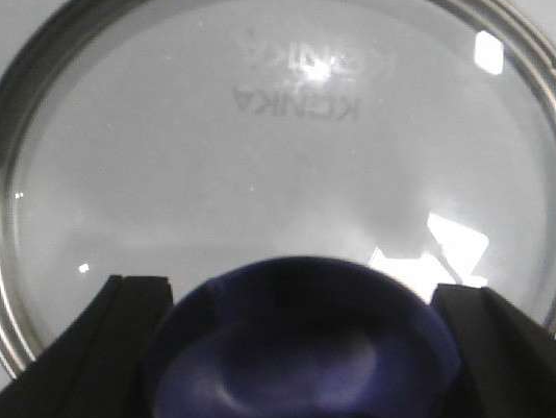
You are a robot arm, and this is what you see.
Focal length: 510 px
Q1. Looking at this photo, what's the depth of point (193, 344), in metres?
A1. 0.087 m

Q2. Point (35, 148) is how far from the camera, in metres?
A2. 0.147 m

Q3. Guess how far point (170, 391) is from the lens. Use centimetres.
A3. 8.7 cm

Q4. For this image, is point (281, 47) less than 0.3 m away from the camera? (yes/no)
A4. yes

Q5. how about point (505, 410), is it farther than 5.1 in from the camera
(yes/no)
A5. no

